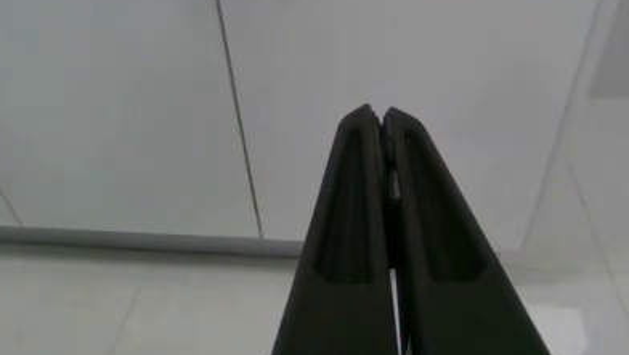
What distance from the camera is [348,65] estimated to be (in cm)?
57.0

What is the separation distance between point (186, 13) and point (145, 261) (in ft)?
1.605

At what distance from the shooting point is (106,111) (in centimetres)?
66.5

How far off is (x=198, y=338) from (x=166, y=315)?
2.67 inches

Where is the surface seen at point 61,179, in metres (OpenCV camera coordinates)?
(-0.353, 0.002, 0.761)

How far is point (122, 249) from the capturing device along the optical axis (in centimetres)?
92.4

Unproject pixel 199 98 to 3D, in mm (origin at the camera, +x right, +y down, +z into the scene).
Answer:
(-135, -94, 631)

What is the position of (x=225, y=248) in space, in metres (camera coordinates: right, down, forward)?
(-0.145, 0.117, 0.894)

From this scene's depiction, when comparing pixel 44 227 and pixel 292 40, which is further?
pixel 44 227

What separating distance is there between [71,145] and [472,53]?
20.69 inches

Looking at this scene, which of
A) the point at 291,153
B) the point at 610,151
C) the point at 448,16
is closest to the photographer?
the point at 448,16

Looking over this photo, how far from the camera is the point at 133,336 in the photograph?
81.3cm

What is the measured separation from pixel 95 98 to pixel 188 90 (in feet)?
0.401

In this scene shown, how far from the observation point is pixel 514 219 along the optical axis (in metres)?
0.707

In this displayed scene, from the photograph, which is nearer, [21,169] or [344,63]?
[344,63]

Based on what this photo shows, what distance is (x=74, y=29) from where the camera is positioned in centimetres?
58.8

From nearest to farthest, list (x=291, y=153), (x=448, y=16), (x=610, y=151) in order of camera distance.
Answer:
(x=448, y=16) → (x=291, y=153) → (x=610, y=151)

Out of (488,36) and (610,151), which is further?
(610,151)

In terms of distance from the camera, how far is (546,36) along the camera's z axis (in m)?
0.519

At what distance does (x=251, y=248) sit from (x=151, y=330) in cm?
19.1

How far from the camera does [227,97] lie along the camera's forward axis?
0.623 metres

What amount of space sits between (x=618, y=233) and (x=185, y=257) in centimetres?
73.3

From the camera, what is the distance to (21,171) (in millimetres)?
762
